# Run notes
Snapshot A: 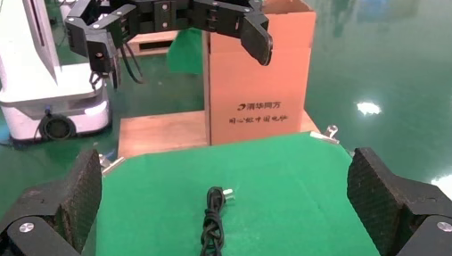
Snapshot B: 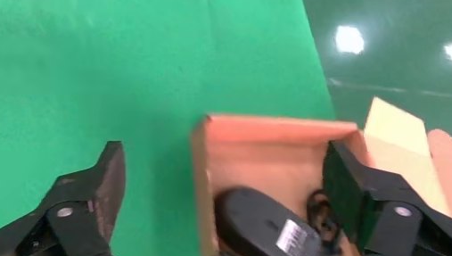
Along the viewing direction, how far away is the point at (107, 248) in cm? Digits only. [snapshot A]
73
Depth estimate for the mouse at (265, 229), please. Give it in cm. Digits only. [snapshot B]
37
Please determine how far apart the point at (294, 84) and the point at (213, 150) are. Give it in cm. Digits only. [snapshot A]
75
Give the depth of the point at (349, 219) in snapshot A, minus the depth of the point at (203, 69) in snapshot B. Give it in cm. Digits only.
31
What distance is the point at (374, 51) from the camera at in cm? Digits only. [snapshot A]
288
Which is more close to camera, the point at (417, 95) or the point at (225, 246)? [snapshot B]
point at (225, 246)
